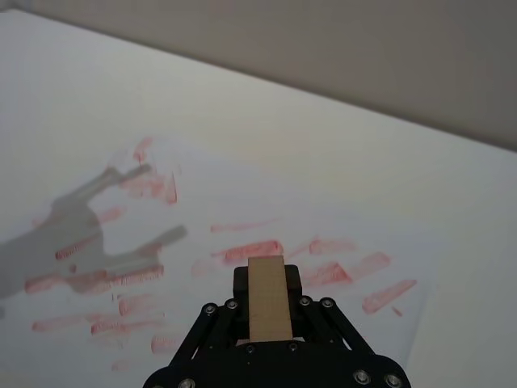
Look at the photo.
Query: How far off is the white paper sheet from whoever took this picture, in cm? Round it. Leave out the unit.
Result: 22
